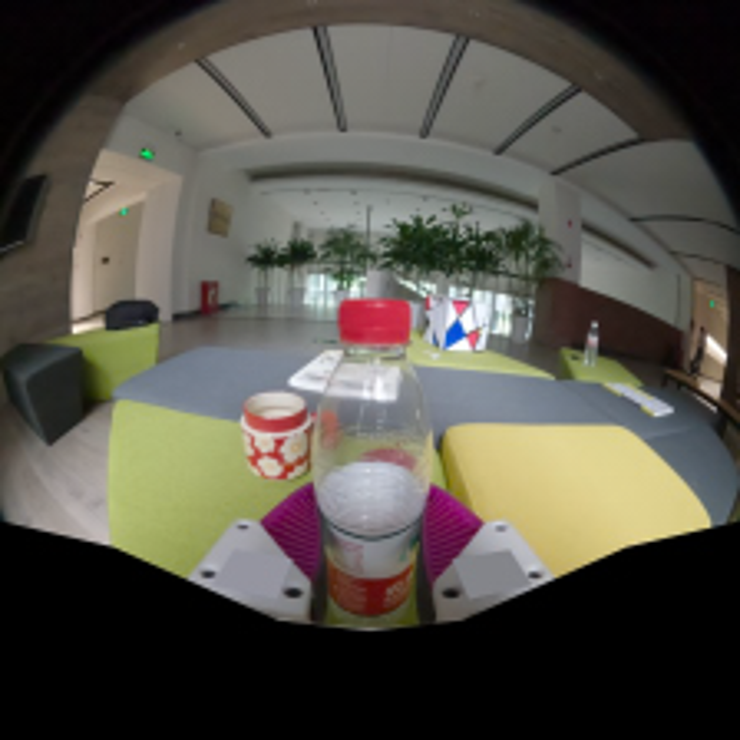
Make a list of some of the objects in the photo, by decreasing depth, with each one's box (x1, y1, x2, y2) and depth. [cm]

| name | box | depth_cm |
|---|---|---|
| green potted plant | [320, 228, 377, 304] | 587.9 |
| green potted plant | [244, 238, 281, 304] | 574.5 |
| green potted plant | [278, 238, 317, 304] | 569.9 |
| red fire extinguisher box | [202, 281, 218, 314] | 451.0 |
| green potted plant | [502, 221, 565, 344] | 365.5 |
| colorful patterned box | [423, 297, 492, 350] | 109.6 |
| red floral cup | [241, 393, 314, 479] | 30.9 |

